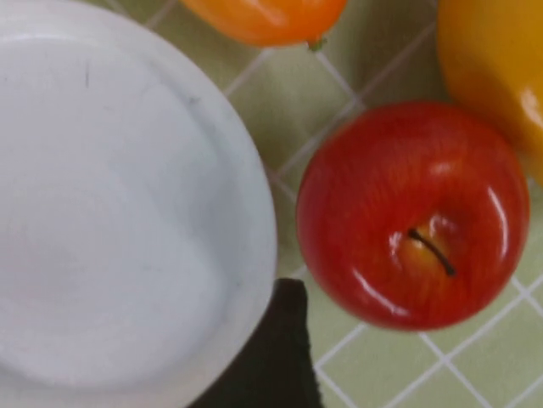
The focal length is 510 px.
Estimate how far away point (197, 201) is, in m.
0.23
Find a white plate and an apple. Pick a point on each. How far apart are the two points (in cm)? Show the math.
White plate: at (138, 246), depth ≈ 23.0 cm
Apple: at (413, 204), depth ≈ 16.4 cm
Gap in the image plane ≈ 10.6 cm
Depth gap = 23.0 - 16.4 = 6.6 cm
Distance = √(gap in the image plane² + depth gap²) = √(10.6² + 6.6²) = 12.5 cm
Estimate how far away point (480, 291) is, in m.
0.17
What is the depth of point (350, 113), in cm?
22.0
